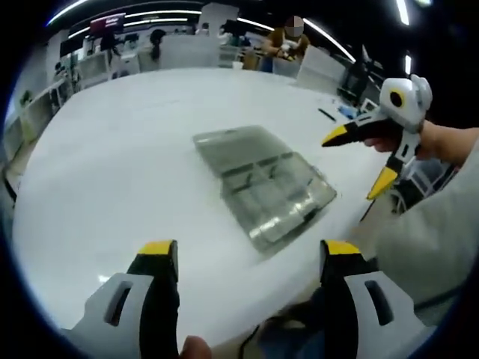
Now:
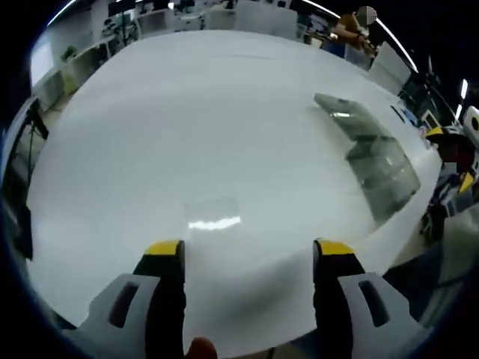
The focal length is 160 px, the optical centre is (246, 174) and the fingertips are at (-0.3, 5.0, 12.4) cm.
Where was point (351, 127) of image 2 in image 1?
[226, 161]
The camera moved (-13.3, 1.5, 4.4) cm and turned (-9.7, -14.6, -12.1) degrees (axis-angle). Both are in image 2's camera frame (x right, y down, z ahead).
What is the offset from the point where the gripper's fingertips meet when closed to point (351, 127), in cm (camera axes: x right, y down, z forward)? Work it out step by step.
In image 1: (226, 161)
Lens distortion: too large to triangulate
Estimated depth: about 21.2 cm
Right of the camera: about 17.2 cm
Down from the camera: about -7.7 cm
Offset = (right, down, depth) - fingertips = (17.2, -7.7, 21.2) - (-0.3, 5.0, 12.4) = (17.5, -12.7, 8.8) cm
Between the fingers? no
